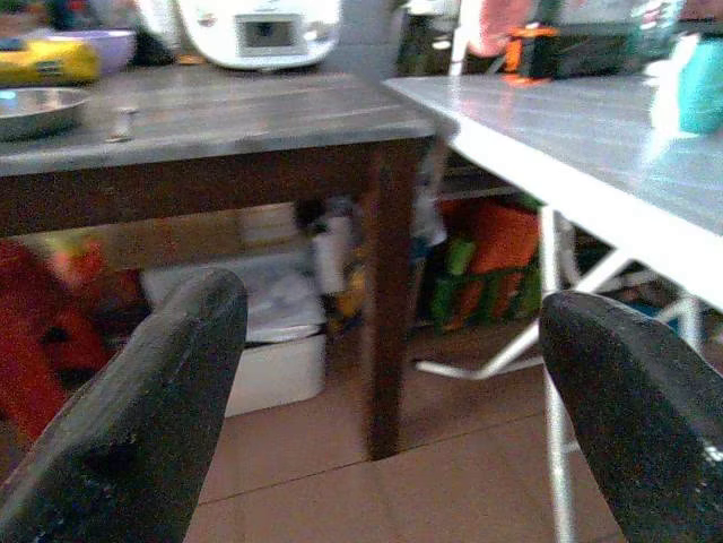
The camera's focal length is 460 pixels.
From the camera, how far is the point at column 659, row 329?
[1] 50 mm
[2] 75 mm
2
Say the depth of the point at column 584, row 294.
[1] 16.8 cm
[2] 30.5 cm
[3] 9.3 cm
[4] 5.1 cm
3
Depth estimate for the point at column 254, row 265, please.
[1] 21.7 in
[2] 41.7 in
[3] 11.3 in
2
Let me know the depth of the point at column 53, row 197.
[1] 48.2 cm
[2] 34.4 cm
1
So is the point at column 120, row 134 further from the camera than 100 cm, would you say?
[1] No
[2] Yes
1
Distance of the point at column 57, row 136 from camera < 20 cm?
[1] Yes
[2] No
2
